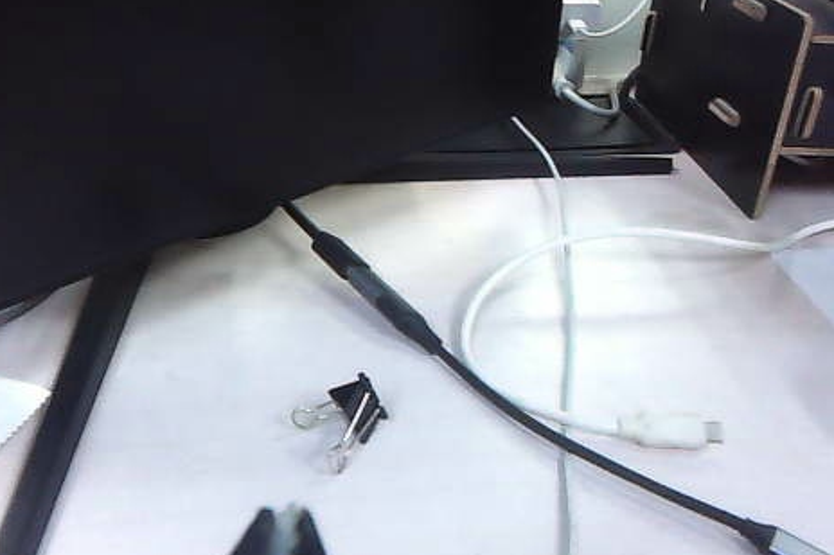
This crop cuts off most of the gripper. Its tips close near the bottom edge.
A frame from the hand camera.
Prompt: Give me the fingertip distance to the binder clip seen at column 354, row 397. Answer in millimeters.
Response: The fingertips are 220 millimeters from the binder clip seen at column 354, row 397.

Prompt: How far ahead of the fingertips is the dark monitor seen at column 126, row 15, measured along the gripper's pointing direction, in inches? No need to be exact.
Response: Still 9 inches.

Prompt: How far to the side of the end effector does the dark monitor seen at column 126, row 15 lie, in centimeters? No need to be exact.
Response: 8 centimeters left to line up with the dark monitor seen at column 126, row 15.

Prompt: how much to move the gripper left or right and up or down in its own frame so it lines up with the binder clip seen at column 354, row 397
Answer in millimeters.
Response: The alignment correction needed for the binder clip seen at column 354, row 397 in the gripper's frame is 3 millimeters right and 135 millimeters down.

